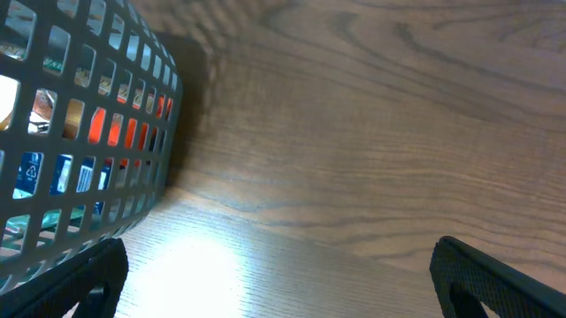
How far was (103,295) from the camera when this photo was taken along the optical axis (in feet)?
0.27

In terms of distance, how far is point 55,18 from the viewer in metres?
0.15

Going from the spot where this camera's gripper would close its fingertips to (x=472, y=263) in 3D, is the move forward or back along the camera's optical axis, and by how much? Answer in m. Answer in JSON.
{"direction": "back", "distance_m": 0.021}

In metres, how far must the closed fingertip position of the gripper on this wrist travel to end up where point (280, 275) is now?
0.28

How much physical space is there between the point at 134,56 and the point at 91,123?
0.07m

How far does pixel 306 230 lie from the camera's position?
0.35m

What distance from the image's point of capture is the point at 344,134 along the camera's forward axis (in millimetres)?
351

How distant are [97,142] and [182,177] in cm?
16.5

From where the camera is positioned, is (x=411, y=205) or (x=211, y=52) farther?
(x=211, y=52)

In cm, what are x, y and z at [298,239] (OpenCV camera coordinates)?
(2.2, 10.0, 34.9)

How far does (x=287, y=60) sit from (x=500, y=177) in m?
0.29

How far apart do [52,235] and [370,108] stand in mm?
326

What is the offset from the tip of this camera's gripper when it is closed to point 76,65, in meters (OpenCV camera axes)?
(-0.125, -0.091, 0.080)

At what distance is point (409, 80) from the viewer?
0.35m

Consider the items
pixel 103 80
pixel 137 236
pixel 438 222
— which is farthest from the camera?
pixel 137 236

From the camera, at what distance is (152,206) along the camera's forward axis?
336 millimetres

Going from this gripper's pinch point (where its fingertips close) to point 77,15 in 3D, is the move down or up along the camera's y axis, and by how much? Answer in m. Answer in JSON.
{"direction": "up", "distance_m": 0.120}

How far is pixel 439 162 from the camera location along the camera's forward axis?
336mm

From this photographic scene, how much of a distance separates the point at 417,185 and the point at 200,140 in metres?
0.27

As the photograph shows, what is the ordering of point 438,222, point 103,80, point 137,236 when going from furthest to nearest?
1. point 137,236
2. point 438,222
3. point 103,80

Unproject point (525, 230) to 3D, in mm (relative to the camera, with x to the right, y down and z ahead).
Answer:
(277, 83, 321)

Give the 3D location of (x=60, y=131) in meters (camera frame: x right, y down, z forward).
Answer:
(-0.133, -0.016, 0.172)

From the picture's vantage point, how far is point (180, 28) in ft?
1.26

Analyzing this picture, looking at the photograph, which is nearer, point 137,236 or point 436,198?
point 436,198

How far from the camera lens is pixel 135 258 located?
370 mm

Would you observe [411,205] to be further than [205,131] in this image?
No

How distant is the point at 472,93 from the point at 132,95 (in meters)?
0.37
